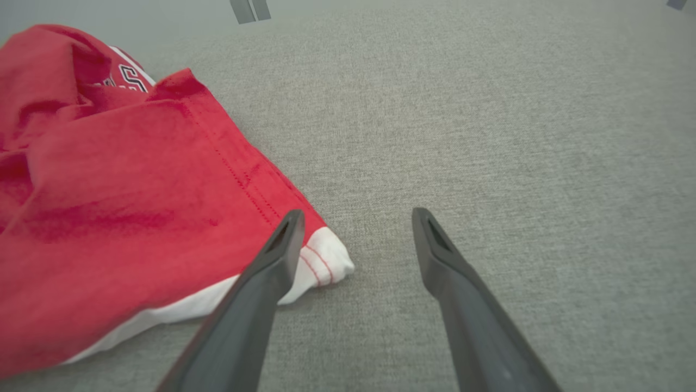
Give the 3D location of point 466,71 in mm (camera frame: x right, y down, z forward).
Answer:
(82, -86, 186)

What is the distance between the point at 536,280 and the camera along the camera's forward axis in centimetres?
10.4

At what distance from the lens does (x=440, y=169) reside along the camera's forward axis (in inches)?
5.45

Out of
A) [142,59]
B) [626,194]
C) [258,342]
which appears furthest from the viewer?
[142,59]

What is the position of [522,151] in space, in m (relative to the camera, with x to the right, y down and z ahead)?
(0.090, -0.023, 0.139)

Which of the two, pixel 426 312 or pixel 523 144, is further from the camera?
pixel 523 144

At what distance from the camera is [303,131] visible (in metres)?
0.168

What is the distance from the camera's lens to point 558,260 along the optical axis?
0.352 feet

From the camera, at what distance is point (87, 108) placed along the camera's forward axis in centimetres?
14.1

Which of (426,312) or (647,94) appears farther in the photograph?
(647,94)

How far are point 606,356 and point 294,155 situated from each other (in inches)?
6.24

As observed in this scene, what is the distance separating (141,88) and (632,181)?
279 mm

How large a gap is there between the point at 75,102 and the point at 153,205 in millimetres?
86

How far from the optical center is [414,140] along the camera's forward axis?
152mm

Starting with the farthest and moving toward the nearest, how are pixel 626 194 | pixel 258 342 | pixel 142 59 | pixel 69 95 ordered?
1. pixel 142 59
2. pixel 69 95
3. pixel 626 194
4. pixel 258 342

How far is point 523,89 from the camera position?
0.548 feet

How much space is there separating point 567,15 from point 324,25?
0.728 feet

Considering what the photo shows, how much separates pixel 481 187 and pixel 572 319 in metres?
0.063

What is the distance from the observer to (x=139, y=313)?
0.330ft

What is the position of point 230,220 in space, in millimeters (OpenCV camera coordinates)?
(-55, 12, 125)

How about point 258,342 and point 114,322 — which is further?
point 114,322

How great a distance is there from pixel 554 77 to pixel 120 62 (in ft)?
0.926

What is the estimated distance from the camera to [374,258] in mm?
117
